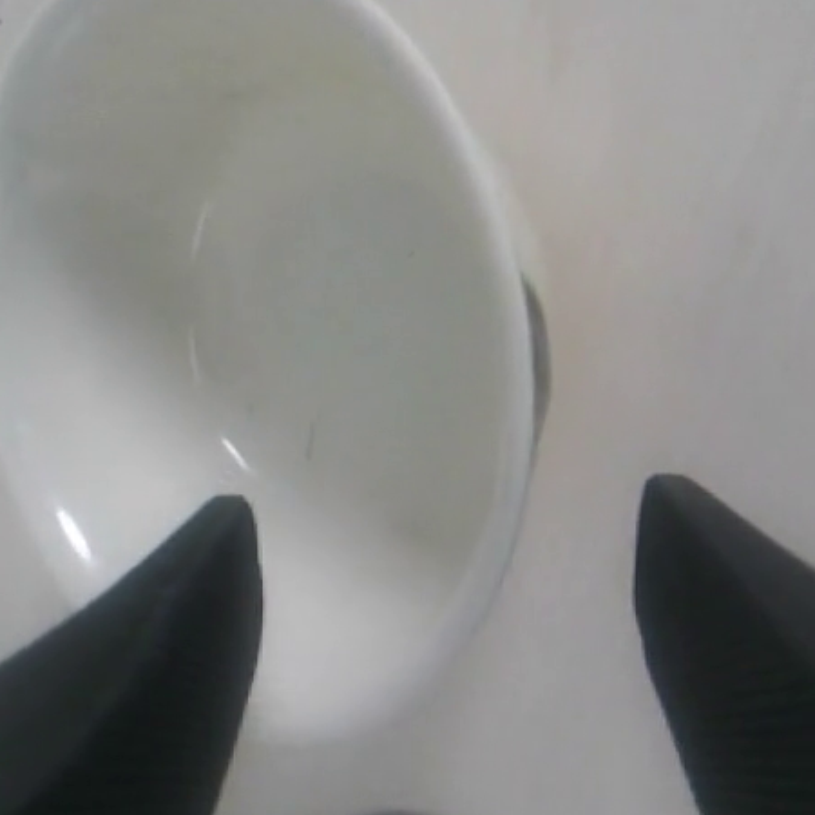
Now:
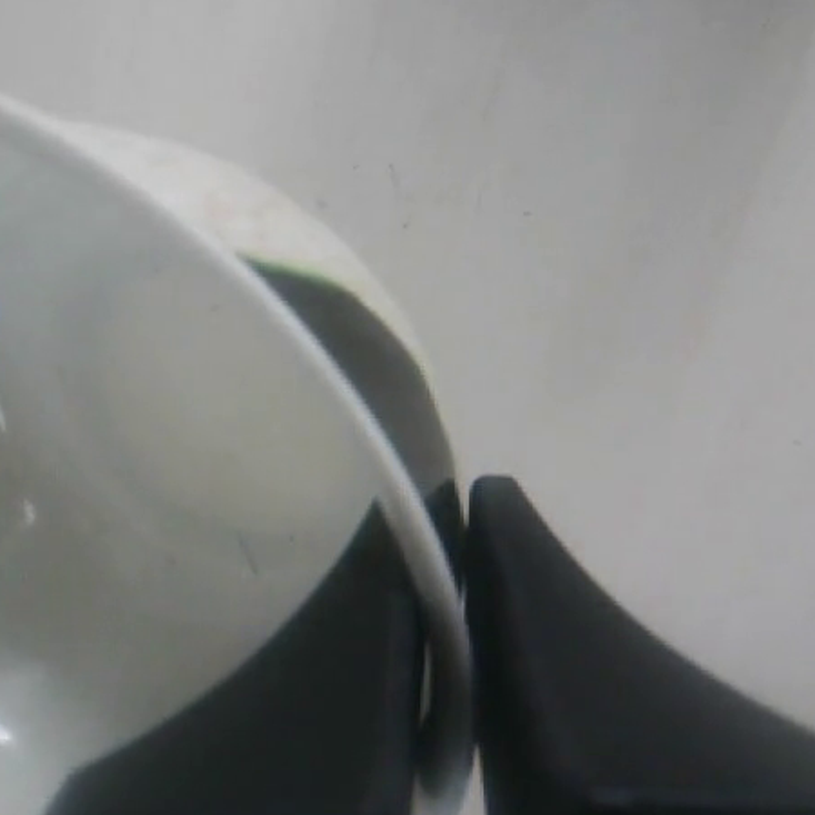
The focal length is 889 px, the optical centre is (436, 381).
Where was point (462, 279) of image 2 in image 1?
out of view
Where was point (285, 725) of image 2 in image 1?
on the gripper
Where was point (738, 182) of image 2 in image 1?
out of view
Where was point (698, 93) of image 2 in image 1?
out of view
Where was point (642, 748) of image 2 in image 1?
on the gripper
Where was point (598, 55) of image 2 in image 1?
out of view
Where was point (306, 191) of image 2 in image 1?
out of view
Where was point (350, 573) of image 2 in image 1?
on the gripper
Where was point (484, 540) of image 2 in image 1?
on the gripper
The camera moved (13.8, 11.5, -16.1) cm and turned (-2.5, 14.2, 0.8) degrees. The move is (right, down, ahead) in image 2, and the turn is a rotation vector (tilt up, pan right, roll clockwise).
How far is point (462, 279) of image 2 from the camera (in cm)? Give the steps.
Same point in image 1: out of view, so can't triangulate
Depth ~ 28.8 cm
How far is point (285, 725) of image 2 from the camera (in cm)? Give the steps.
Same point in image 1: it moves with the camera, so can't triangulate
Depth ~ 6.6 cm
